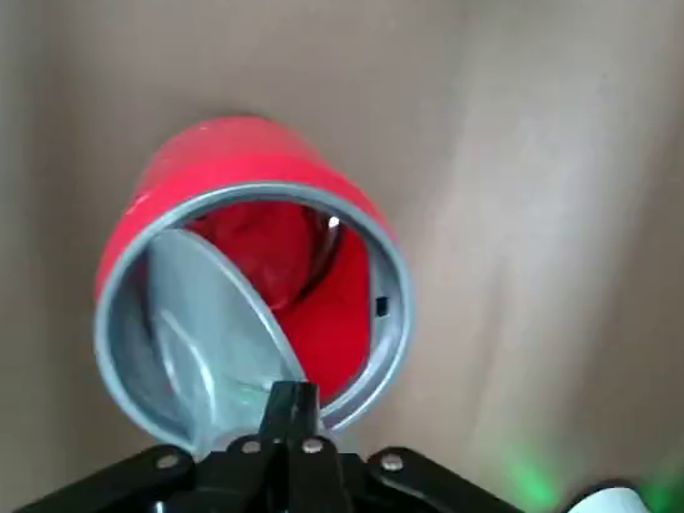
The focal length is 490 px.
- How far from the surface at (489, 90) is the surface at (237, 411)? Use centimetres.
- It's about 38.0 cm.
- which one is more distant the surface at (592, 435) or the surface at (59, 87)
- The surface at (592, 435) is deeper.
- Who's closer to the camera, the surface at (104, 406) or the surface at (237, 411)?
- The surface at (237, 411), it seems.
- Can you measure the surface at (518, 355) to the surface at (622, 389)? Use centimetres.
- 17.7 cm or so.
